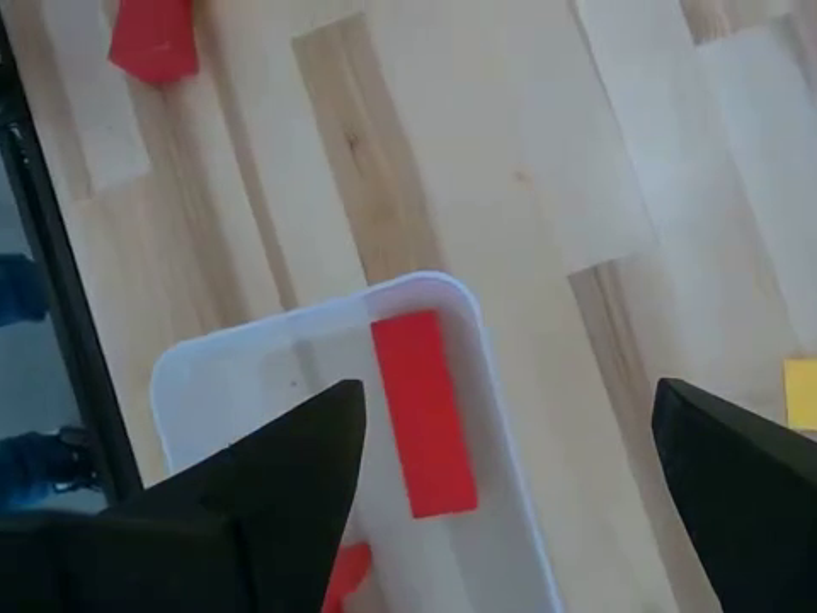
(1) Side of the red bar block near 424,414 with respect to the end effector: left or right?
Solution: That's left.
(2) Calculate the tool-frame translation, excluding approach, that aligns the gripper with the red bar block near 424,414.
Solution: It's 1.0in left and 3.1in down.
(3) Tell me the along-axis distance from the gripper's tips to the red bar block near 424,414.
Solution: I'd say 4.9in.
